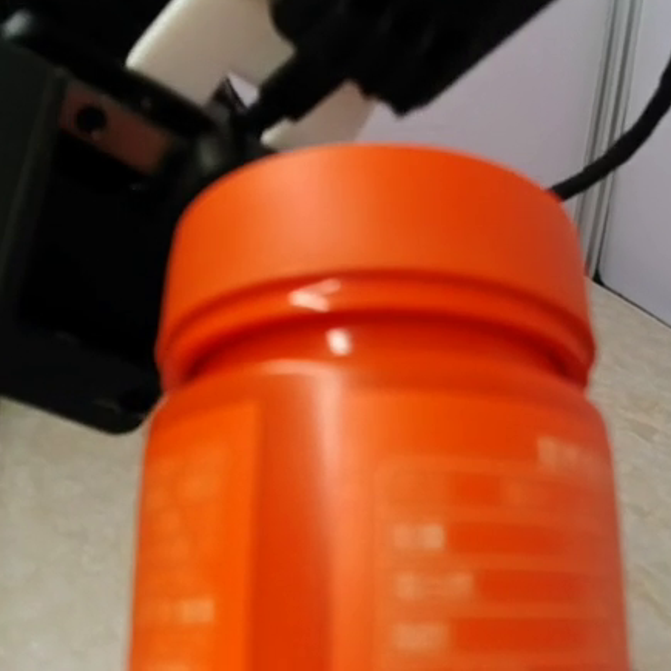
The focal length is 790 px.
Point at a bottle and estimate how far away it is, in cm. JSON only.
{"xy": [378, 485], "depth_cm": 5.9}
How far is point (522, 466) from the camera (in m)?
0.063
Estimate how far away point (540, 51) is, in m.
0.909
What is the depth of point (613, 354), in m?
0.778
